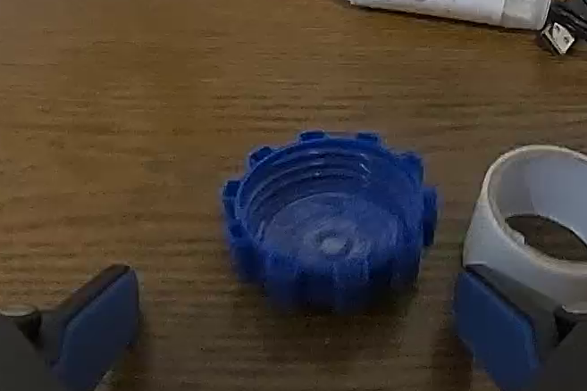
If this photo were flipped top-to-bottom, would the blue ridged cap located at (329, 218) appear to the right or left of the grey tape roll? left
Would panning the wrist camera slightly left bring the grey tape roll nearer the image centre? no
